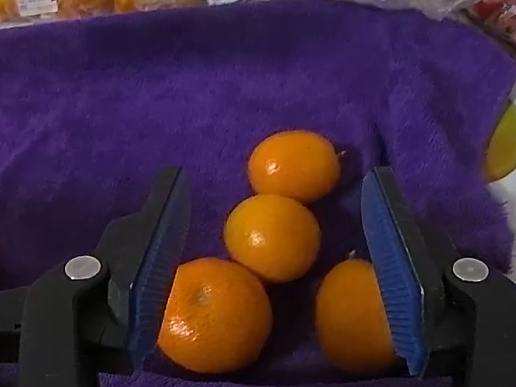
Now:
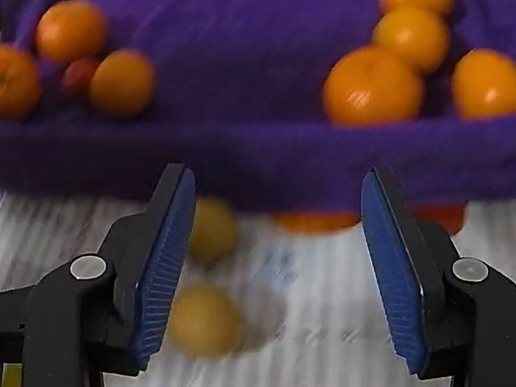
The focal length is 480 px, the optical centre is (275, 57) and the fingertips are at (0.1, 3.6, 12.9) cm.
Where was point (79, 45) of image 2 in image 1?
out of view
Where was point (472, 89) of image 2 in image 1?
[334, 324]
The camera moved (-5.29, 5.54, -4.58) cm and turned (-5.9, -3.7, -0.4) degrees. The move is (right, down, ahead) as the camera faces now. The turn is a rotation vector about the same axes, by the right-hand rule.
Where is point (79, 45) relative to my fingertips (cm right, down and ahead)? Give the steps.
Same point in image 1: out of view, so can't triangulate
Depth ≈ 25.5 cm
Right of the camera ≈ -11.1 cm
Down from the camera ≈ -0.7 cm
Offset = (right, down, depth) − fingertips = (-11.1, -0.7, 25.5) − (0.1, 3.6, 12.9) = (-11.2, -4.3, 12.6) cm
Would the fingertips close on that exact spot? no
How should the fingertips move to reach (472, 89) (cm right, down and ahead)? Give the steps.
Same point in image 1: (334, 324)
Lens distortion: too large to triangulate
Depth ≈ 18.3 cm
Right of the camera ≈ 8.0 cm
Down from the camera ≈ 1.3 cm
Offset = (right, down, depth) − fingertips = (8.0, 1.3, 18.3) − (0.1, 3.6, 12.9) = (7.9, -2.3, 5.4) cm
Would the fingertips close on that exact spot? no
